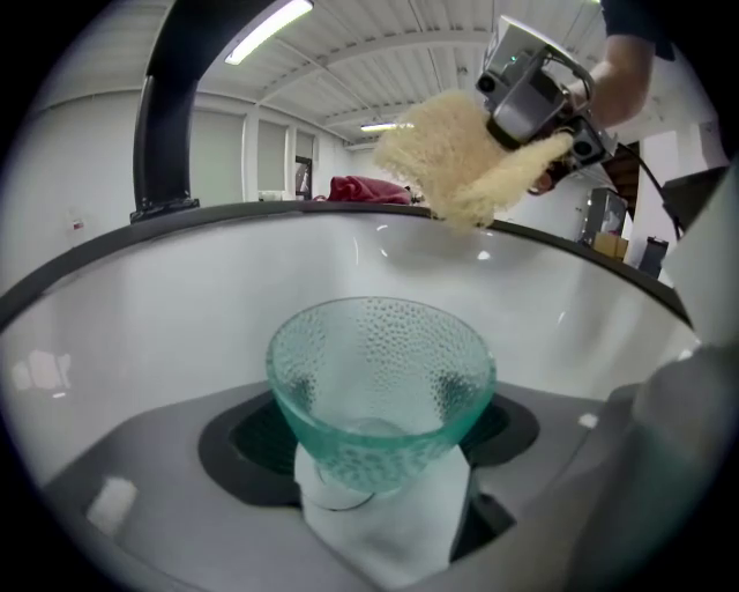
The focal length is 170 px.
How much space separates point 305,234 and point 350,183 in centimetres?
13.3

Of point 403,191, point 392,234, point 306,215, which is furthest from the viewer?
point 403,191

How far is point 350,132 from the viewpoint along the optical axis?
3.60 metres

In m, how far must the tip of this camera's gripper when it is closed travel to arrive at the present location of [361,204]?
0.21

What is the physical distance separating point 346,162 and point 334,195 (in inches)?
219.68

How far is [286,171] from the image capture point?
3.13 metres

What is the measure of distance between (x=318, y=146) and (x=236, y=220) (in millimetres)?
5064

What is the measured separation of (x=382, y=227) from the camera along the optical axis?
0.22 m

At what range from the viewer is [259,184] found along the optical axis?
2.72 metres

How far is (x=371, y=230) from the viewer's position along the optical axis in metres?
0.22

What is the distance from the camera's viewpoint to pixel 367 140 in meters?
3.93

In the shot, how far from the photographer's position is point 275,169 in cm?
289.9

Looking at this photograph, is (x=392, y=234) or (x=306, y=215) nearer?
(x=306, y=215)

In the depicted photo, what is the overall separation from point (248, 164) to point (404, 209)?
375.8 centimetres

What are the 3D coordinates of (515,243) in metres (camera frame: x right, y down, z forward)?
(0.165, -0.057, 0.164)

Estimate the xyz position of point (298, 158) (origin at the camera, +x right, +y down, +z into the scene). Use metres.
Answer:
(-1.727, -3.138, 3.323)

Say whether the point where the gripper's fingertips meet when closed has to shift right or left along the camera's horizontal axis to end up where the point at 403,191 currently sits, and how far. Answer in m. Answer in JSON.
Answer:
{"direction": "right", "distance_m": 0.049}

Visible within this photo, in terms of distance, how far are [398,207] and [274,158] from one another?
419.3 cm

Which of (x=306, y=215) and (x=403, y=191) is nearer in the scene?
(x=306, y=215)

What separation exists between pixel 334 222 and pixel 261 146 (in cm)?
408.6

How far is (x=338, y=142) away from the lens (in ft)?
12.83

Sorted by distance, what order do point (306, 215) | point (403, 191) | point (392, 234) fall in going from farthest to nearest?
point (403, 191), point (392, 234), point (306, 215)

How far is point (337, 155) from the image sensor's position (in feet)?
13.31

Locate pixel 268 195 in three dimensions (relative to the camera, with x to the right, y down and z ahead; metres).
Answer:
(-2.128, -1.988, 3.007)

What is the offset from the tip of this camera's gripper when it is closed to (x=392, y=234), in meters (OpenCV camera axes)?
(0.017, -0.128, 0.105)
